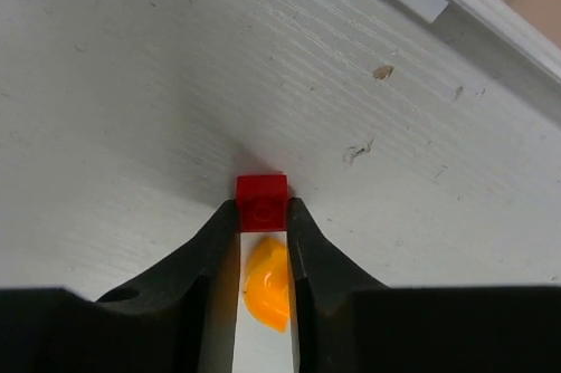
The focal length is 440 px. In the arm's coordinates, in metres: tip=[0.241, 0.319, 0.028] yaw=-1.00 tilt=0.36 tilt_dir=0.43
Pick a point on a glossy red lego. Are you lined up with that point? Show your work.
Glossy red lego: pixel (262, 193)
Spot straight below the gripper: (265, 208)
Offset right in the image: about 0.000 m
Offset up in the image: about 0.009 m
Image right, in the arm's axes = (cos(yaw), sin(yaw)) = (cos(-1.00), sin(-1.00)) = (0.540, -0.841)
Image up, in the arm's axes = (-sin(yaw), cos(yaw)) = (0.841, 0.540)
Move = offset right * image right + offset up * image up = 0.000 * (0.540, -0.841) + 0.009 * (0.841, 0.540) = (0.008, 0.005) m
Target = tip + move = (0.241, 0.319) + (0.008, 0.005) = (0.249, 0.324) m
Length of the move = sqrt(0.008^2 + 0.005^2) = 0.009 m
Lined up (within 0.02 m)? 0.009 < 0.02, so yes
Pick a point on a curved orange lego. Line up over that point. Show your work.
Curved orange lego: pixel (267, 266)
Spot straight below the gripper: (265, 208)
Offset right in the image: about 0.000 m
Offset up in the image: about -0.025 m
Image right, in the arm's axes = (cos(yaw), sin(yaw)) = (cos(-1.00), sin(-1.00)) = (0.540, -0.841)
Image up, in the arm's axes = (-sin(yaw), cos(yaw)) = (0.841, 0.540)
Move = offset right * image right + offset up * image up = 0.000 * (0.540, -0.841) + (-0.025) * (0.841, 0.540) = (-0.021, -0.014) m
Target = tip + move = (0.241, 0.319) + (-0.021, -0.014) = (0.220, 0.305) m
Length of the move = sqrt((-0.021)^2 + (-0.014)^2) = 0.025 m
Lined up before moving (within 0.02 m)? 0.025 >= 0.02, so no
